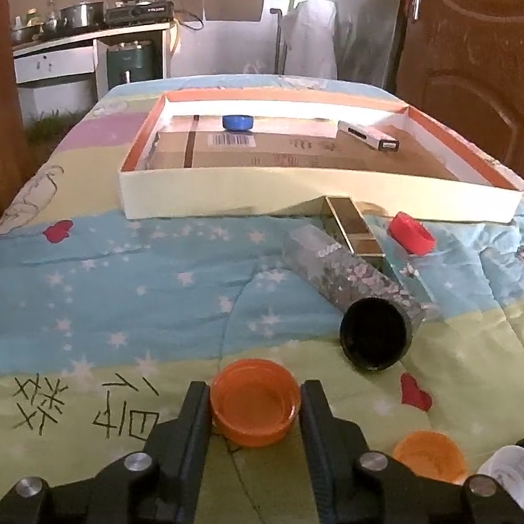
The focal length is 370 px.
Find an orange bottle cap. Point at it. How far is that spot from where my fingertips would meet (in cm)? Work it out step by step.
Where the fingertips would meet: at (256, 392), depth ≈ 13.1 cm
Orange bottle cap: at (256, 398), depth ≈ 12.0 cm
Forward = object depth − fingertip depth = 12.0 − 13.1 = -1.1 cm
Right of the fingertips ≈ 0.0 cm
Down from the fingertips ≈ -0.1 cm
Straight-line distance = √(forward² + right² + down²) = √((-1.1)² + 0.0² + (-0.1)²) = 1.1 cm
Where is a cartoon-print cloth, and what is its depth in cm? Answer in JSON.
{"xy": [86, 317], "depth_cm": 15.8}
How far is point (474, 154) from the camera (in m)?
0.28
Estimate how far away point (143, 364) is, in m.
0.14
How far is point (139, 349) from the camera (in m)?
0.15
